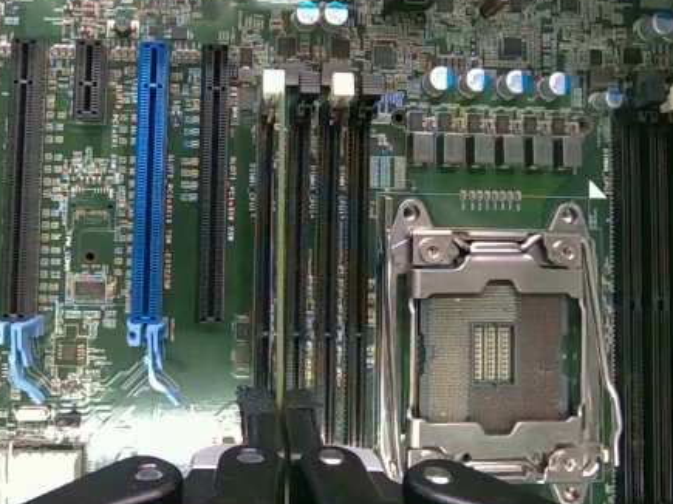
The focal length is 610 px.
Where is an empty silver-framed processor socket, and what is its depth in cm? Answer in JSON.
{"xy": [495, 345], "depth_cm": 20.4}
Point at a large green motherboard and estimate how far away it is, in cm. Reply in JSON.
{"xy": [495, 6], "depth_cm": 20.6}
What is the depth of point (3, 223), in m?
0.20
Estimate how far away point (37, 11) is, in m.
0.20
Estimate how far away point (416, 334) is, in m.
0.20
